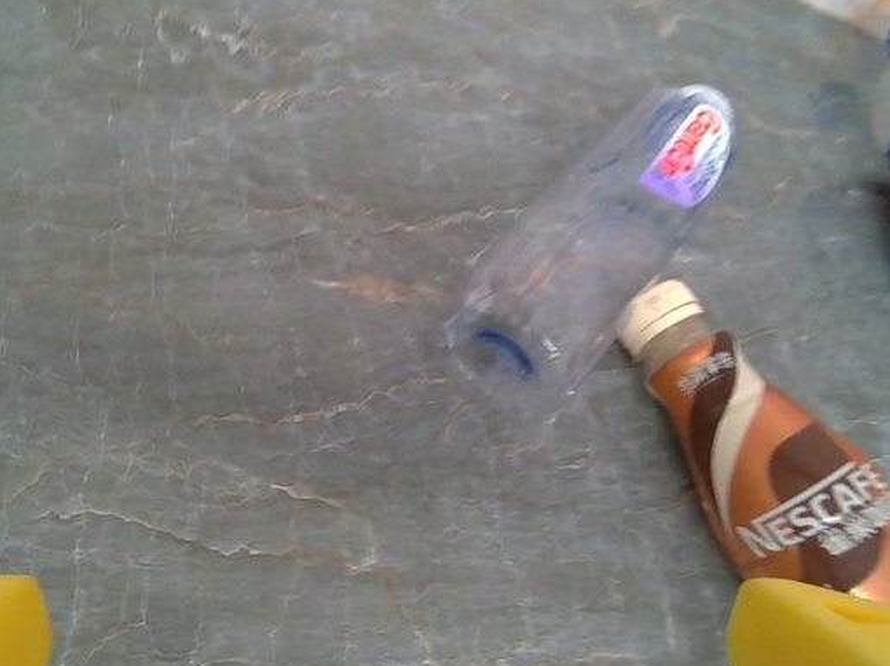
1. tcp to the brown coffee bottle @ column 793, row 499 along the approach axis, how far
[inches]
4.5 in.
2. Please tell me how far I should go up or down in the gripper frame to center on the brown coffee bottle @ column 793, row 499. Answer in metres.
Move the gripper 0.068 m down.
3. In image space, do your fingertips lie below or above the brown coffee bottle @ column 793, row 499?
In the photo, the fingertips are below the brown coffee bottle @ column 793, row 499.
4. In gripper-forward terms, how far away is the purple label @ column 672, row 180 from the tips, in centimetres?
Roughly 18.9 cm.
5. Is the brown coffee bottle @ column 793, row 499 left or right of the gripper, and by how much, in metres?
From here, 0.134 m to the right.
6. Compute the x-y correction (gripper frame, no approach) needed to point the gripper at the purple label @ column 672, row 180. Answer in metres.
Shift 0.105 m to the right and 0.021 m up.
